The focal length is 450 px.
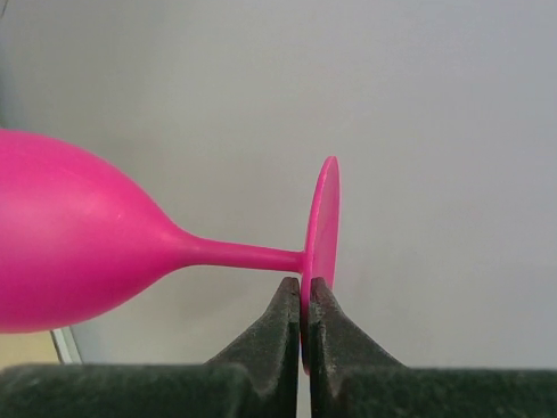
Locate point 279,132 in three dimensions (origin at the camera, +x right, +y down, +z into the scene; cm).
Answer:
(0.1, -5.3, 31.8)

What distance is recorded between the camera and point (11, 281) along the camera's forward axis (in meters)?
0.148

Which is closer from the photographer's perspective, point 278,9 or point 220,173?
point 278,9

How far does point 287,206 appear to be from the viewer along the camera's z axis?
12.56 inches

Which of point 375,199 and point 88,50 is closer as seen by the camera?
point 375,199

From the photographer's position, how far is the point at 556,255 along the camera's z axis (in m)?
0.206

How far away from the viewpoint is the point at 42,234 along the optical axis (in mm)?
146

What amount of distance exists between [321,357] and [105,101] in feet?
1.492

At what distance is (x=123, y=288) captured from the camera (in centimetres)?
16.1

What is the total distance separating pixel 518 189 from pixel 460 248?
43mm

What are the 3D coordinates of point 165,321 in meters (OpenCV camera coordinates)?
(-0.110, 0.110, 0.437)

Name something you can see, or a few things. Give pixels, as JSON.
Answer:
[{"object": "glass", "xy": [37, 240]}]

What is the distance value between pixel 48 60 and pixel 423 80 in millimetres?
477

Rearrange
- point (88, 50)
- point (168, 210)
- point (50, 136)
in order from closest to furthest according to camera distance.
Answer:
point (168, 210)
point (88, 50)
point (50, 136)

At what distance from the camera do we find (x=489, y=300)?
0.228 metres

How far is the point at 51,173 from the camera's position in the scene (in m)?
0.153

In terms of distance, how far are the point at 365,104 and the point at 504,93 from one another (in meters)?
0.080

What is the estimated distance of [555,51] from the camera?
7.95 inches
